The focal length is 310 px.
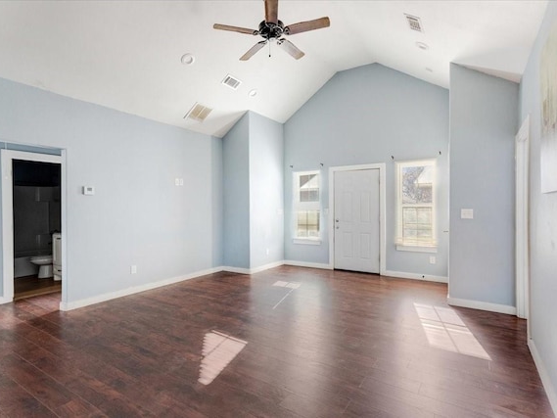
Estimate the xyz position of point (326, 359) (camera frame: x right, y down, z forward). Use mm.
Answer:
(415, 1313, 2700)

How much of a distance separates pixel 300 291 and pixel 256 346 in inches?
78.5

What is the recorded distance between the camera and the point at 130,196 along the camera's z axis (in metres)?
4.81

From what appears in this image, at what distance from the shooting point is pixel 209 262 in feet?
20.4

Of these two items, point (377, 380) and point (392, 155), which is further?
point (392, 155)

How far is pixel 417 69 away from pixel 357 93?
50.9 inches

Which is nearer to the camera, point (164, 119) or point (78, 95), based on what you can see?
point (78, 95)

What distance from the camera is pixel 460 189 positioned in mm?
4103

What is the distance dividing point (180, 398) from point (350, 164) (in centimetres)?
525

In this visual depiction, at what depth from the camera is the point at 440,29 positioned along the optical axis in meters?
3.44

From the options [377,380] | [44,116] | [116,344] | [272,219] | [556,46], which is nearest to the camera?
[556,46]

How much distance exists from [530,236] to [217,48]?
4348mm

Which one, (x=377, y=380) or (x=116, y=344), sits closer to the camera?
(x=377, y=380)

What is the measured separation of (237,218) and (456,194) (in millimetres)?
3850

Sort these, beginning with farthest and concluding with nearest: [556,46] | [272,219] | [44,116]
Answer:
[272,219]
[44,116]
[556,46]

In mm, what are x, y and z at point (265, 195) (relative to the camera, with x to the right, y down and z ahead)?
(-277, -291, 6557)

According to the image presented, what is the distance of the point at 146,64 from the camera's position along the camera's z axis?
13.7ft

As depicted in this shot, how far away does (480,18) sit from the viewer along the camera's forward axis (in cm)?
291

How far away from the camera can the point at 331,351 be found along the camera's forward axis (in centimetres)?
285

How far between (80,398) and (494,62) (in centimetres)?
508

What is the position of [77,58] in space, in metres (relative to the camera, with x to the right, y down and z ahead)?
(-2.44, -1.83, 3.67)

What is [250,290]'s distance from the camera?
4.94 m

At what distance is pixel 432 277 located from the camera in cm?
552
